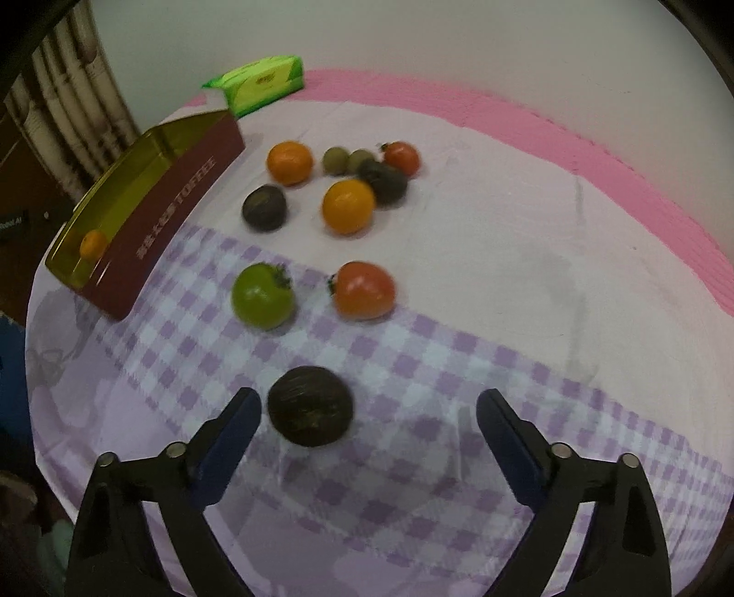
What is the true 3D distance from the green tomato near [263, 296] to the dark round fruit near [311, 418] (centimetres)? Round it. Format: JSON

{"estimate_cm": 7}

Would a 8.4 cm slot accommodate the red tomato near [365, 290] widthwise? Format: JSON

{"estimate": true}

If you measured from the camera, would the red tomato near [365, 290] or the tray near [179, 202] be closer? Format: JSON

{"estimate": "red tomato"}

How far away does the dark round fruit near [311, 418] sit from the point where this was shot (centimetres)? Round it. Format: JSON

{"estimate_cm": 12}

